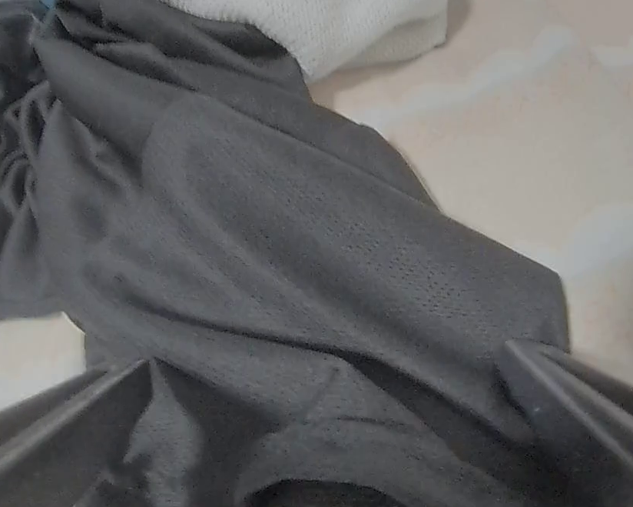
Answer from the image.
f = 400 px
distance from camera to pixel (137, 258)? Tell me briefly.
109 millimetres.
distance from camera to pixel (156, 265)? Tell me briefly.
106 millimetres.
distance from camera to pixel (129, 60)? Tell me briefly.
123 millimetres.
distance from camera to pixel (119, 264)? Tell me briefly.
110 millimetres.
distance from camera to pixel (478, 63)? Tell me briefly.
139 millimetres.
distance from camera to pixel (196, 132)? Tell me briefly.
100 millimetres.
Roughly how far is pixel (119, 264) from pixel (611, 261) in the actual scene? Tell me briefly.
Just about 134 millimetres.
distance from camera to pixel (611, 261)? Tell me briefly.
Around 90 millimetres.
